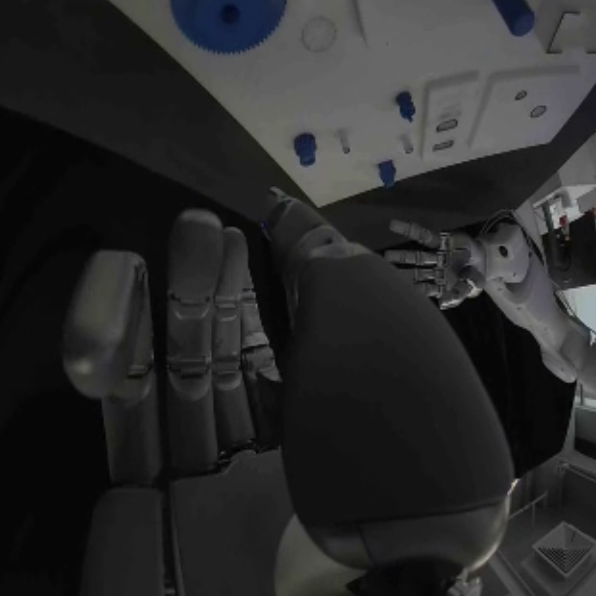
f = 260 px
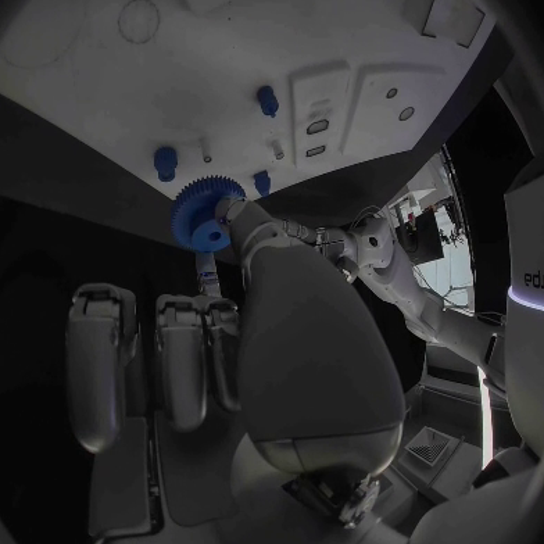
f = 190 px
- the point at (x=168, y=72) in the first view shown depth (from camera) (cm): 13.8
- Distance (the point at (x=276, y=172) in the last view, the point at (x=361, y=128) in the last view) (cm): 12.0
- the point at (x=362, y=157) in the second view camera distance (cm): 25.7
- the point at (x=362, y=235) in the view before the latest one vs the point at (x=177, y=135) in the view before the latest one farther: point at (x=362, y=235) in the view before the latest one
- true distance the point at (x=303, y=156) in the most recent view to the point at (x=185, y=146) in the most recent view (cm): 13.7
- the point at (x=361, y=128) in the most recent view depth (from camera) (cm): 18.6
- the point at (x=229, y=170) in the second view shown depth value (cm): 20.5
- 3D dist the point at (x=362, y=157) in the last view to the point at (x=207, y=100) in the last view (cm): 24.2
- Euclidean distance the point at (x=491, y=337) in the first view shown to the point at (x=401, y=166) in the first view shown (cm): 126.5
